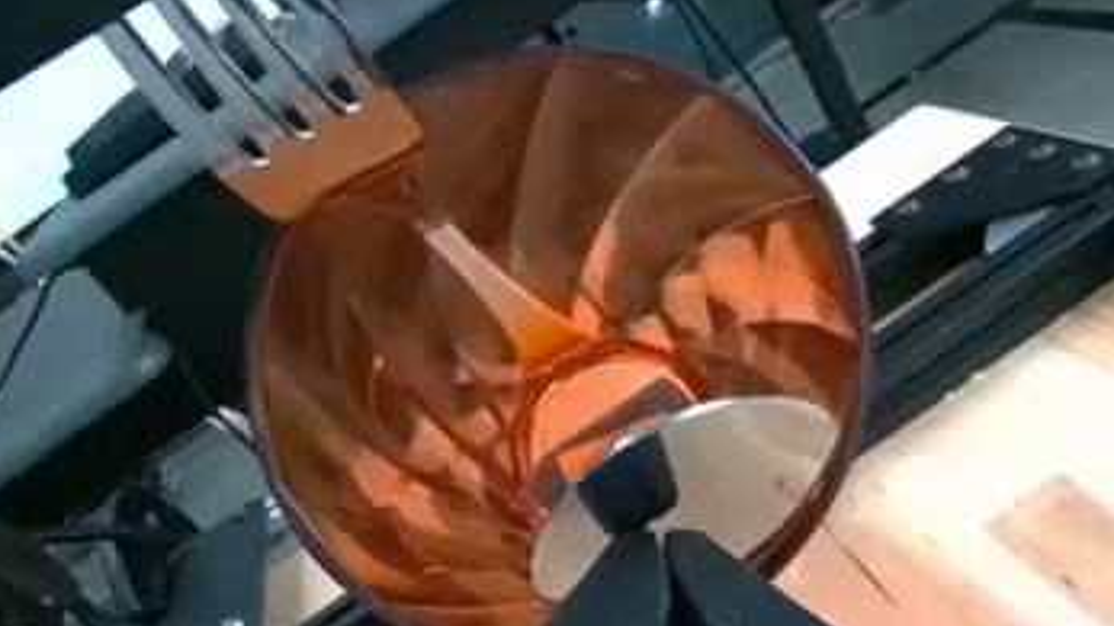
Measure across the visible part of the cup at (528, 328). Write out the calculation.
Physical size ≈ 8.5 cm
Opposite edges: (277, 487), (799, 158)
Apparent size = sqrt((799 - 277)^2 + (487 - 158)^2) = 617 px
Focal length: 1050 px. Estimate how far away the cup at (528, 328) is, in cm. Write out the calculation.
Distance from the camera = focal length * physical size / apparent size = 1050 * 8.5 / 617 = 14.5 cm
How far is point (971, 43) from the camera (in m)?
2.798
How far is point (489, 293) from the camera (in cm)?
15.1
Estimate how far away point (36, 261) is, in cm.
60.5
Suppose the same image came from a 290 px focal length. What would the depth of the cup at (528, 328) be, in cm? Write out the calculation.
Distance from the camera = focal length * physical size / apparent size = 290 * 8.5 / 617 = 4.0 cm
